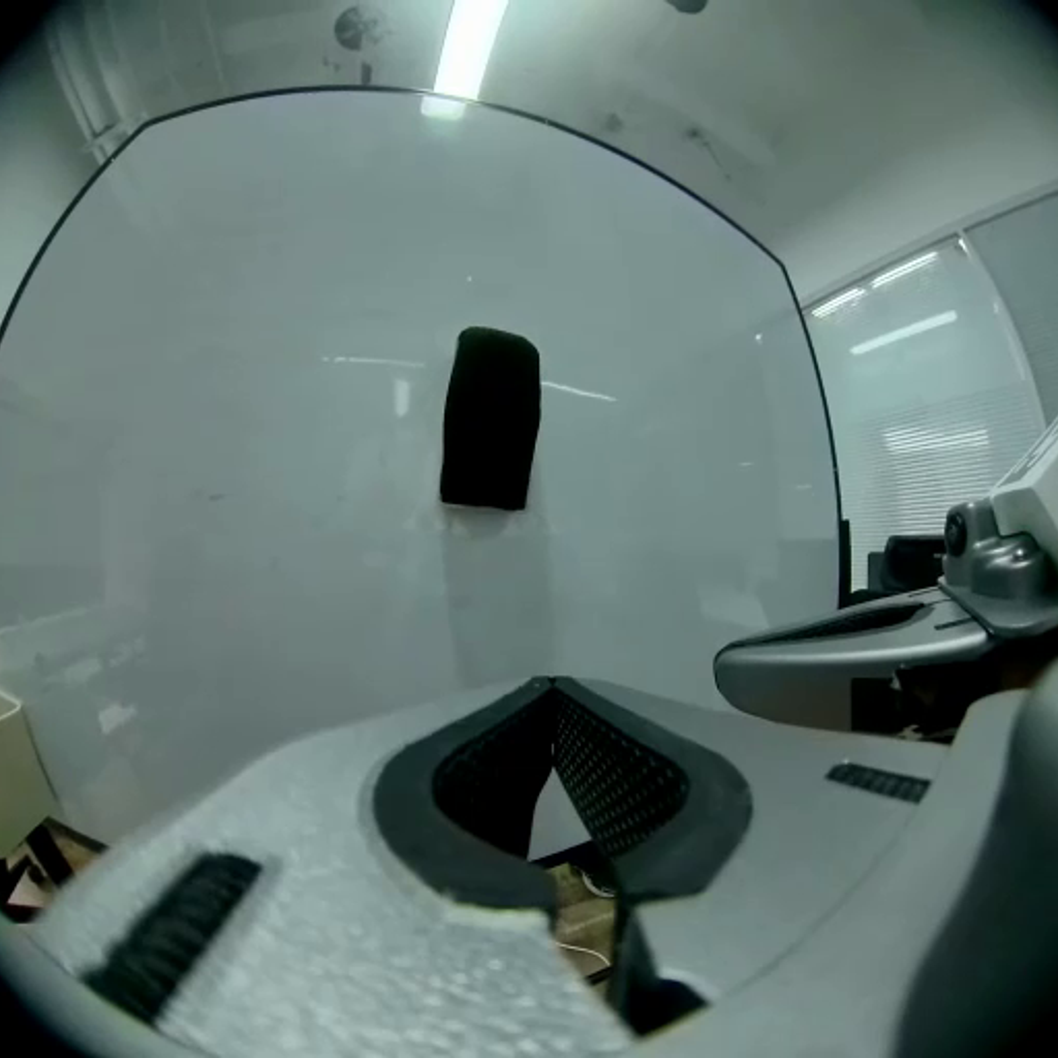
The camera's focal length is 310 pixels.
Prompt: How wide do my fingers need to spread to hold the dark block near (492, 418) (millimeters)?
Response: 60 millimeters

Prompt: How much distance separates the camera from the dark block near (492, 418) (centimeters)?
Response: 19 centimeters

